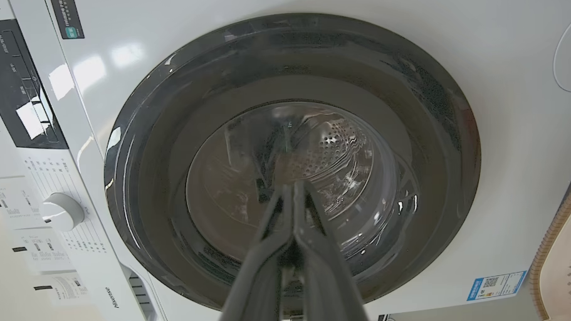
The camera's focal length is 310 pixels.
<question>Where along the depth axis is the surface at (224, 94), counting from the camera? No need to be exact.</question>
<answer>0.34 metres.</answer>
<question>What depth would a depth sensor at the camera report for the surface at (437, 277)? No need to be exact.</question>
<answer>0.60 metres.</answer>
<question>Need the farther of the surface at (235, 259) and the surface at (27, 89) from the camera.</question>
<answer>The surface at (235, 259).</answer>
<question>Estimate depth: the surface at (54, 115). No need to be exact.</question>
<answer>0.39 metres.</answer>
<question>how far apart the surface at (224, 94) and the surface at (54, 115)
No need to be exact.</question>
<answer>0.23 metres.</answer>
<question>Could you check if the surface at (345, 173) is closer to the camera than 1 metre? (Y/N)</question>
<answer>Y.</answer>
